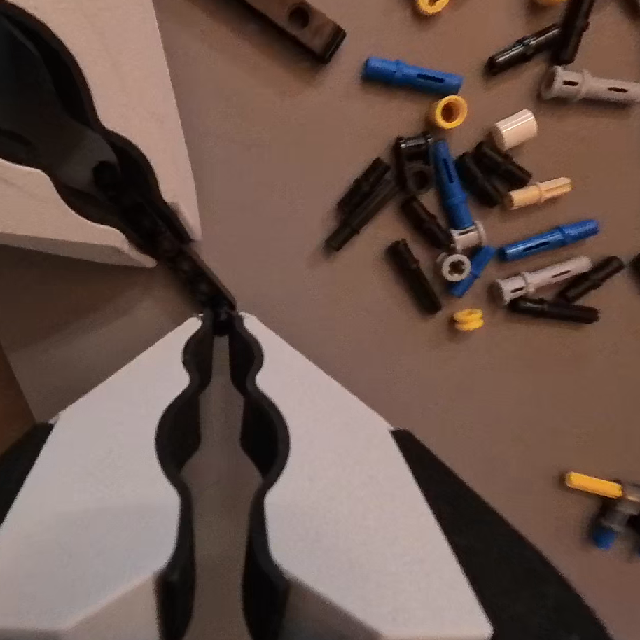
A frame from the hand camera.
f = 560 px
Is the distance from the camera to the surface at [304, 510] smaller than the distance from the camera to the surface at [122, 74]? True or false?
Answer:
True.
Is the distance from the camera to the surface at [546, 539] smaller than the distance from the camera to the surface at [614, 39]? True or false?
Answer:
False.
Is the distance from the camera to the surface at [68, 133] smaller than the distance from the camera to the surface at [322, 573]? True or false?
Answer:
False.
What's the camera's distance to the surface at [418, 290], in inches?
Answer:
The range from the camera to the surface at [418, 290] is 6.6 inches.
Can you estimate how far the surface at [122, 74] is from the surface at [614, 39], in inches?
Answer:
Going straight from the surface at [614, 39] to the surface at [122, 74] covers 4.8 inches.
